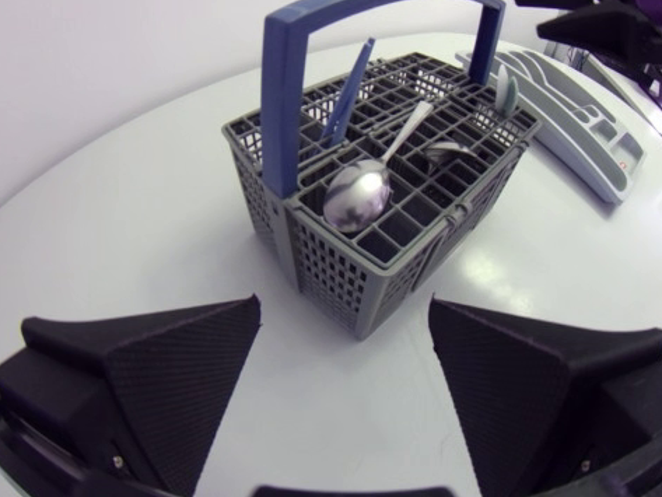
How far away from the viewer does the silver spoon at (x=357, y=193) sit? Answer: About 5.9in from the camera.
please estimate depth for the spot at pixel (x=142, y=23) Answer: Roughly 12.2in.
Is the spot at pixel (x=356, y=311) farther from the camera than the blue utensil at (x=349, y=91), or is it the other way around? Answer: The spot at pixel (x=356, y=311) sits farther back.
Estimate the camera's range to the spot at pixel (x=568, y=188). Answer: I'd estimate 13.3in.
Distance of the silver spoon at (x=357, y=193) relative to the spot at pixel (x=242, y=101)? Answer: Around 14.0in, point to point.
